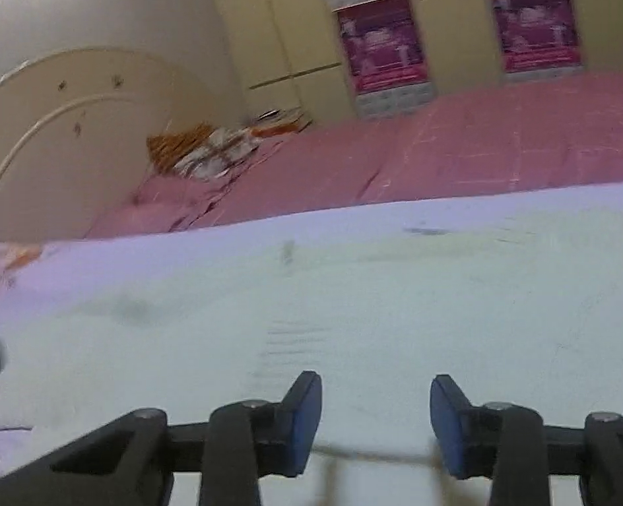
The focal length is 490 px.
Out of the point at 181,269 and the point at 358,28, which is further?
the point at 358,28

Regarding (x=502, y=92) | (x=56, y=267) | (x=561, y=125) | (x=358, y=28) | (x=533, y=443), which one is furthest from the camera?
(x=358, y=28)

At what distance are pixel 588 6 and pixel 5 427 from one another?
241.7cm

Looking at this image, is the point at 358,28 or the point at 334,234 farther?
the point at 358,28

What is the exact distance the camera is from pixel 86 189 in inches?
60.43

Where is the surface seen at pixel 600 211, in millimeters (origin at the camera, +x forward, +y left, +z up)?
(277, -184, 29)

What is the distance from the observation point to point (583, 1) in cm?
176.8

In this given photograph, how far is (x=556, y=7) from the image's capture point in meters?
1.830

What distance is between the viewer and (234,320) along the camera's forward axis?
306 mm

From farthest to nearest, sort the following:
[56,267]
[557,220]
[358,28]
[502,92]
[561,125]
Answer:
1. [358,28]
2. [502,92]
3. [561,125]
4. [56,267]
5. [557,220]

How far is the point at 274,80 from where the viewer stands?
2480 mm

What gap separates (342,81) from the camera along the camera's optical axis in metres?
2.372

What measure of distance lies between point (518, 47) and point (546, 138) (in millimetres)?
1194

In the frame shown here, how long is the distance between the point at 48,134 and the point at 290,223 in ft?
4.426

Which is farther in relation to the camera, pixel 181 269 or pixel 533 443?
pixel 181 269

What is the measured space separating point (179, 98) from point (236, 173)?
0.584 metres

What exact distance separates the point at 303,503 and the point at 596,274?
0.609 feet

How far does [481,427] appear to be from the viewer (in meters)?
0.090

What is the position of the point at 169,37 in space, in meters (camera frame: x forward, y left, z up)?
(2.012, 0.662, 0.965)

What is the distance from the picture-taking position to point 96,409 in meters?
0.269

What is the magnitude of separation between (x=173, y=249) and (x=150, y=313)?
0.103m

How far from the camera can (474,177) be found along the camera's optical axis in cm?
98.8

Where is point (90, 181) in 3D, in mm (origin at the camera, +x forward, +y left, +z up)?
(1555, 760, 244)
